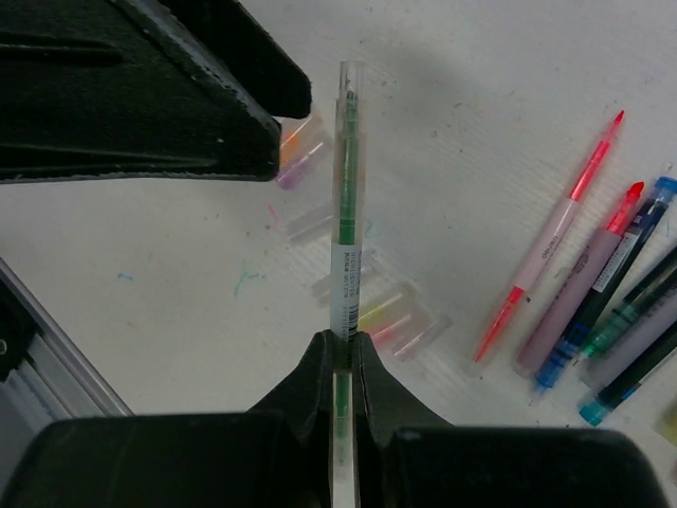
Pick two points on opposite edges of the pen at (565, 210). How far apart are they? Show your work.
Actual size ≈ 13.7 cm
Edge pixels: (476, 361), (623, 114)
Size in the image = √((623 - 476)² + (361 - 114)²) = 287 px
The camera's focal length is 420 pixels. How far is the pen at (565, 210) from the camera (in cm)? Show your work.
Depth = focal length × actual size / size in the image = 420 × 13.7 / 287 = 20.0 cm
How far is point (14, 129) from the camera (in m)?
0.081
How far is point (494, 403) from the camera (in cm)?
21.8
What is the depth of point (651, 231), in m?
0.184
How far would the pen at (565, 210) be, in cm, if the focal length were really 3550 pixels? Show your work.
Depth = focal length × actual size / size in the image = 3550 × 13.7 / 287 = 169.5 cm
